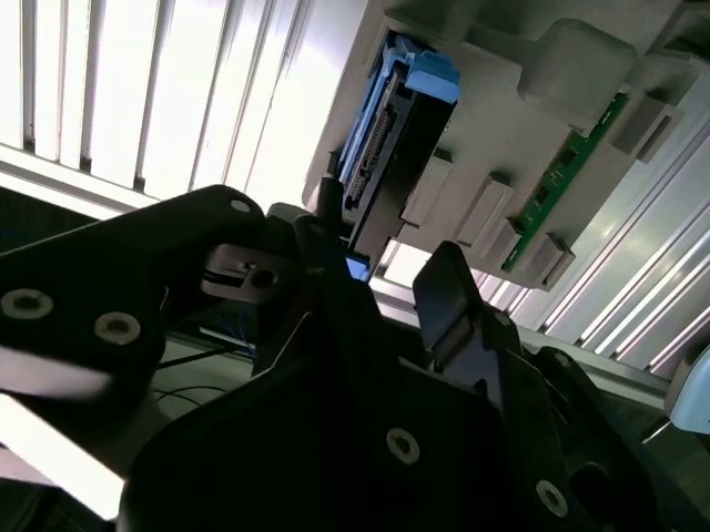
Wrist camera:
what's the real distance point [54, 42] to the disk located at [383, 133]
About 10.2 in
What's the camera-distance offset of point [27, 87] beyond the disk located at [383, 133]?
About 5.6 in
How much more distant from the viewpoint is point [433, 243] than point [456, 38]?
About 2.9 in
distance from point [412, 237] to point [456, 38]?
About 5.4 in
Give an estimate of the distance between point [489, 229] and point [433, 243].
About 1.7 in
